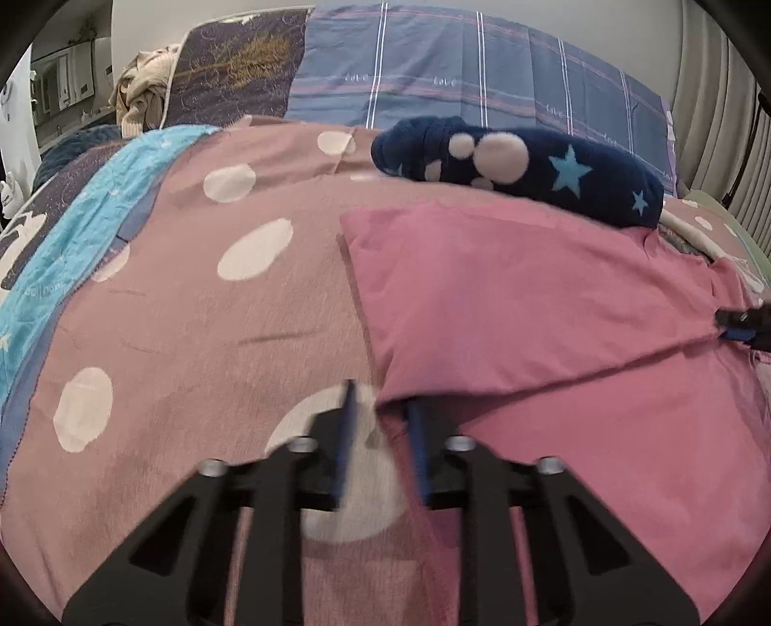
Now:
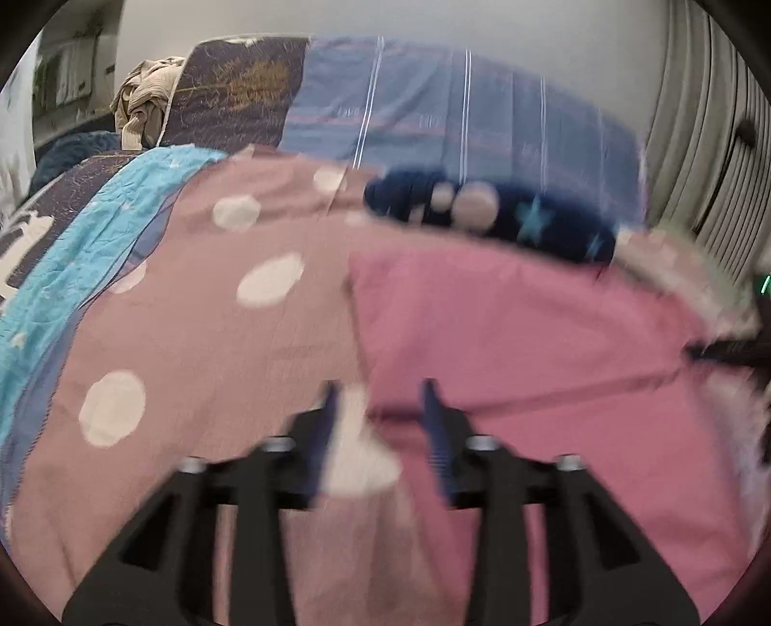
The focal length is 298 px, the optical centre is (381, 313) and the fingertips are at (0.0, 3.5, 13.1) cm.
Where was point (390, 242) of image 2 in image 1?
[400, 197]
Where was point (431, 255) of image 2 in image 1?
[449, 207]
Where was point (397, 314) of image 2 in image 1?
[403, 280]
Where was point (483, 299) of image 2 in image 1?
[517, 260]
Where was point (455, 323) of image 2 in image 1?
[481, 290]
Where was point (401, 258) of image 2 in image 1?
[412, 211]
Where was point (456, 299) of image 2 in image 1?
[482, 259]
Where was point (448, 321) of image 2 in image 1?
[473, 288]
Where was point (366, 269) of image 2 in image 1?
[365, 226]
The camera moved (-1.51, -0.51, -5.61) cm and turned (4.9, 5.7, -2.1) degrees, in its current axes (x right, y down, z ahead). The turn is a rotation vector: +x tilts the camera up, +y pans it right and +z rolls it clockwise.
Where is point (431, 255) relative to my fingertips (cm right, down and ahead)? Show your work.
Match in image 1: (449, 207)
Lens distortion: too large to triangulate
Estimated depth ≈ 30.8 cm
Right of the camera = (x - centre x) × depth / focal length = (431 - 381) × 30.8 / 298 = 5.2 cm
Down from the camera = (y - centre y) × depth / focal length = (255 - 313) × 30.8 / 298 = -6.0 cm
From the fingertips = (right, down, depth) - fingertips = (5.2, -6.0, 30.8) - (0.0, 3.5, 13.1) = (5.2, -9.5, 17.7) cm
Is that point where the fingertips would close? no
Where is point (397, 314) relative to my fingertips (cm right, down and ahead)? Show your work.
Match in image 1: (403, 280)
Lens distortion: small
With the camera's turn undone = (403, 280) rotated by (-4.9, -5.7, 2.1) degrees = (374, 306)
Parallax in x = 374 - 397 = -23 px
Pixels from centre = 374 - 381 = -7 px
Depth = (focal length × move right - pixels from centre × move ahead) / parallax = (298 × (-1.51) - (-7) × (-5.61)) / (-23) = (-449.98 - 39.27) / (-23) = -489.25 / (-23) = 21.3 cm
Right of the camera = (x - centre x) × depth / focal length = (397 - 381) × 21.3 / 298 = 1.1 cm
Down from the camera = (y - centre y) × depth / focal length = (314 - 313) × 21.3 / 298 = 0.1 cm
From the fingertips = (right, down, depth) - fingertips = (1.1, 0.1, 21.3) - (0.0, 3.5, 13.1) = (1.1, -3.4, 8.2) cm
Is that point where the fingertips would close? no
